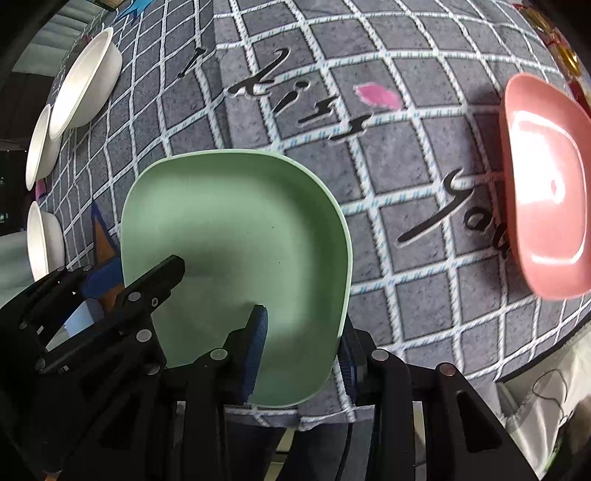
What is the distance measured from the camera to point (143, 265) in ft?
0.410

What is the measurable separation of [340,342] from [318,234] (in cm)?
5.4

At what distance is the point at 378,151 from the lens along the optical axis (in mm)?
140

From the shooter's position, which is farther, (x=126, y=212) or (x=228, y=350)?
(x=126, y=212)

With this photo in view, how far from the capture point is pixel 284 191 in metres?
0.114

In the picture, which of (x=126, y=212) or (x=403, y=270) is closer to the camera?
(x=126, y=212)

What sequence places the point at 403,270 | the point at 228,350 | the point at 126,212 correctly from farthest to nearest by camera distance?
the point at 403,270, the point at 126,212, the point at 228,350

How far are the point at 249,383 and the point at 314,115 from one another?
165mm

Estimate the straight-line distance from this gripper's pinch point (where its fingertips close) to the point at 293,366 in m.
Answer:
0.032

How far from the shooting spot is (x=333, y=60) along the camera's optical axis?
0.130 m

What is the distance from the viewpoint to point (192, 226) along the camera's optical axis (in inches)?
4.98

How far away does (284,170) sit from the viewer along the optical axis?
10.2 cm

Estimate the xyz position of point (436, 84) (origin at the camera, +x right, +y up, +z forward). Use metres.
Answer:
(0.106, 0.126, 0.115)

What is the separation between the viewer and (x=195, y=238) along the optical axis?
0.419 ft

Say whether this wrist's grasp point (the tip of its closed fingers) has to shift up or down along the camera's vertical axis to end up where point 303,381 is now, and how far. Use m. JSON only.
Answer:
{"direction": "down", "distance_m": 0.035}

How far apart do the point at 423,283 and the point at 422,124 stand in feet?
0.382

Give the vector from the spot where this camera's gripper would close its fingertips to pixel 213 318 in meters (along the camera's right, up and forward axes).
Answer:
(-0.054, -0.006, 0.004)

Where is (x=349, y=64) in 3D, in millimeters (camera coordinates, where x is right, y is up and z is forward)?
(40, 141, 128)

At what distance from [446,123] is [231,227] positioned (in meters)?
0.167

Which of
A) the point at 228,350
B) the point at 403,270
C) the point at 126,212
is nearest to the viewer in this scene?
the point at 228,350

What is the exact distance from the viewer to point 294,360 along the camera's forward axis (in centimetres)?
12.4

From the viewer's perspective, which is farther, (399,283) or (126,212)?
(399,283)

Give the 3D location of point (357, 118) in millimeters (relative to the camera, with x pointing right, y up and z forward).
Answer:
(43, 93, 138)

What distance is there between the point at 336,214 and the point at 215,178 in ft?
0.224

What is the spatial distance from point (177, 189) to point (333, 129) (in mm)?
111

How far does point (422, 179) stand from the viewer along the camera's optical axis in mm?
136

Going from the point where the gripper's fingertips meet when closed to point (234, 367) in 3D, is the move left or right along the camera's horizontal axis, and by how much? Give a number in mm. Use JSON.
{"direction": "left", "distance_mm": 22}
